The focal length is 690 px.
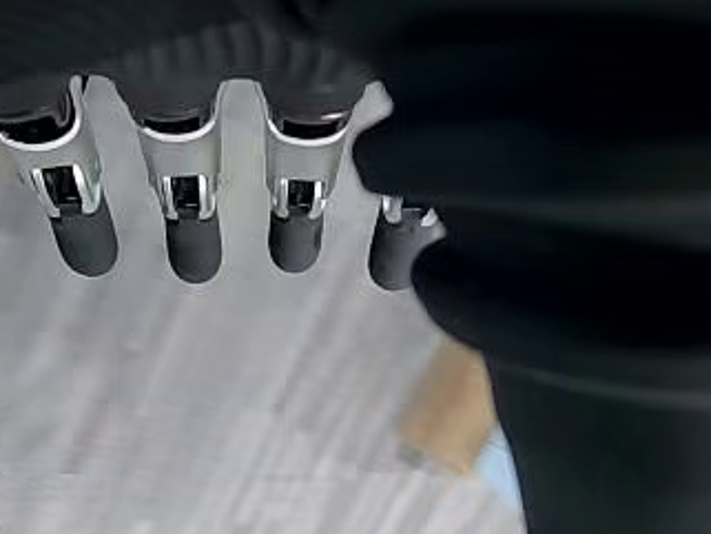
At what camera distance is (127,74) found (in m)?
0.099

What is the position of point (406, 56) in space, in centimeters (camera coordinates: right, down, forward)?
(0.4, -1.8, 6.9)

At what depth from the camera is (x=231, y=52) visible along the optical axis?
9.6 centimetres

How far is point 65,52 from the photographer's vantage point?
8.9 cm

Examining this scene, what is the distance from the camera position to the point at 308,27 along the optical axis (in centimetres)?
7.5

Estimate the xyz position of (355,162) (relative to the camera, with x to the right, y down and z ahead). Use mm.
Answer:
(0, -11, 80)

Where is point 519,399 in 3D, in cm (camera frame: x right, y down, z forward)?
(1.6, 1.3, 7.0)

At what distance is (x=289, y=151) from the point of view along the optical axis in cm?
16.6

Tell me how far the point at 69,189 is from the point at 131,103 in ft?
0.117

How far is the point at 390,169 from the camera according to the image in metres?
0.074

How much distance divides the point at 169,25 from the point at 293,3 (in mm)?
20

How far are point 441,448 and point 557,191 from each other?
0.902m

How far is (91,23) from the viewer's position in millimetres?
85

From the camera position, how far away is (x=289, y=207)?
0.619 ft

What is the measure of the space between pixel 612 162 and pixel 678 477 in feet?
0.084

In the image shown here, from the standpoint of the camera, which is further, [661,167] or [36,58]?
[36,58]

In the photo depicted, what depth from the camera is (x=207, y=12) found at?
8.4 cm

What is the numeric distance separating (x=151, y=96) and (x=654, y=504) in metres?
0.093

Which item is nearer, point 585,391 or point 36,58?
point 585,391
